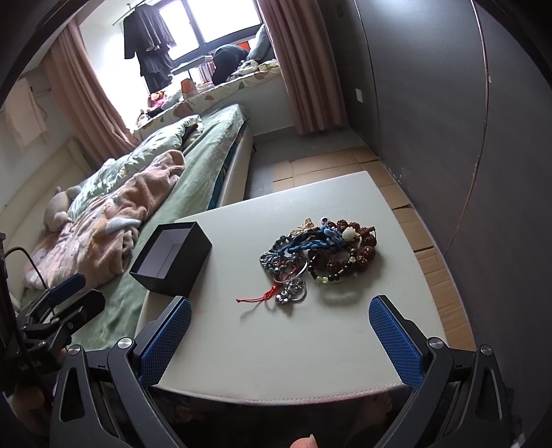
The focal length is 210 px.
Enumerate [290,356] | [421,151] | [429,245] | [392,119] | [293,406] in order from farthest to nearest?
[392,119] → [429,245] → [421,151] → [290,356] → [293,406]

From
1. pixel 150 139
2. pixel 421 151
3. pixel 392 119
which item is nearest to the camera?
pixel 421 151

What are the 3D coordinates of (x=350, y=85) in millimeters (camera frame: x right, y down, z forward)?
(494, -1055, 1142)

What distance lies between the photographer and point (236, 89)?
1.38 m

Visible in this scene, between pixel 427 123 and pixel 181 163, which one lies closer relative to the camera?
pixel 427 123

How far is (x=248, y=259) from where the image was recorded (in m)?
0.32

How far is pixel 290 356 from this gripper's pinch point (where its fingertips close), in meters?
0.12

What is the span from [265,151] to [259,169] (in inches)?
10.78

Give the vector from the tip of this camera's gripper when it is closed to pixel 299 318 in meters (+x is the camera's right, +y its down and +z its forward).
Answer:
(0.023, 0.058, 0.106)

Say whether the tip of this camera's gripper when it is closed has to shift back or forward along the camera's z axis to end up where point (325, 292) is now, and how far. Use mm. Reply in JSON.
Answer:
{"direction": "forward", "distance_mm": 119}

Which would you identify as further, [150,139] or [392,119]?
[150,139]

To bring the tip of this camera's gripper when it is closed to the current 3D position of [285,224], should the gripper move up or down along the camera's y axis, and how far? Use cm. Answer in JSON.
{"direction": "up", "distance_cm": 5.8}

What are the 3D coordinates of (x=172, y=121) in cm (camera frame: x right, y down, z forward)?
(-93.9, -102.4, 149.9)

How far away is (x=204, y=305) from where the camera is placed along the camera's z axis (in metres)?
0.28

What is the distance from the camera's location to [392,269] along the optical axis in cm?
23.4

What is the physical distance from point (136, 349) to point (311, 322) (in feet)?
0.65

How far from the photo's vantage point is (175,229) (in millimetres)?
357

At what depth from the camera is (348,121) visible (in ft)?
5.09

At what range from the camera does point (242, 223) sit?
382 mm

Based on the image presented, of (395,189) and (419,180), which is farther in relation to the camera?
(395,189)

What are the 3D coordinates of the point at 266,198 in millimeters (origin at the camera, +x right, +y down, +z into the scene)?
(-26, -77, 412)

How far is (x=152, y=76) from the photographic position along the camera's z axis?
4.517 ft

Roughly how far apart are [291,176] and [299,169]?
86mm

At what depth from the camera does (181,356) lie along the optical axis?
0.23m

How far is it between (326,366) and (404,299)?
11.2cm

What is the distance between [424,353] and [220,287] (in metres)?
0.28

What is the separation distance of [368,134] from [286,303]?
1328 mm
